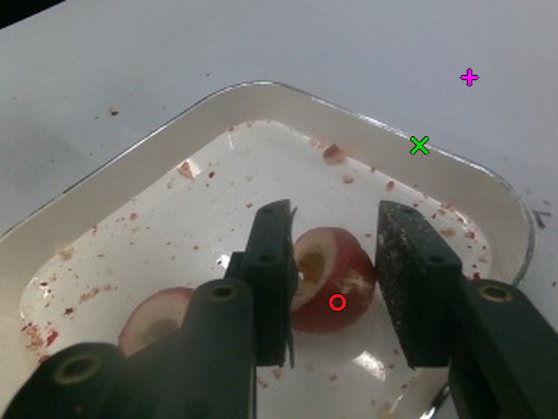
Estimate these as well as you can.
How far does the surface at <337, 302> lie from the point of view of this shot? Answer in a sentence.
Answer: The camera is separated from the surface at <337, 302> by 0.087 meters.
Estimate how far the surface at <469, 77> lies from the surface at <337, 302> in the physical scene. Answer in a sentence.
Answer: The surface at <337, 302> and the surface at <469, 77> sit about 0.150 meters from each other.
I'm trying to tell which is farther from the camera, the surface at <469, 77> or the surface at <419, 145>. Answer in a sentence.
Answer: Of the surface at <469, 77> and the surface at <419, 145>, the one with the larger depth is the surface at <469, 77>.
